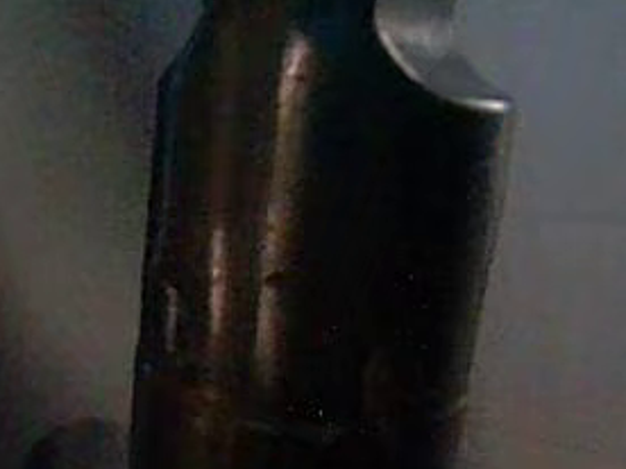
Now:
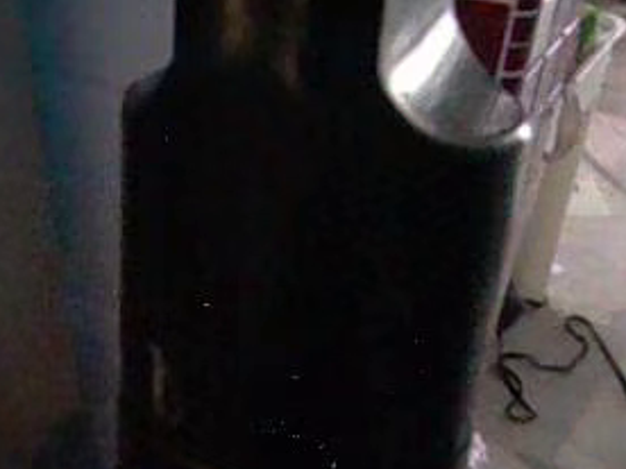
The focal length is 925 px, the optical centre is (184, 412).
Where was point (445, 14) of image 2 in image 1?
on the gripper
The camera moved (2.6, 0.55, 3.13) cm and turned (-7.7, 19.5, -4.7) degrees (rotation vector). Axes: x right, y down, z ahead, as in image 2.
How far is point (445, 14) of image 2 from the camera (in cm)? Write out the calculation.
Match in image 1: it moves with the camera, so can't triangulate
Depth by eye ≈ 6.0 cm
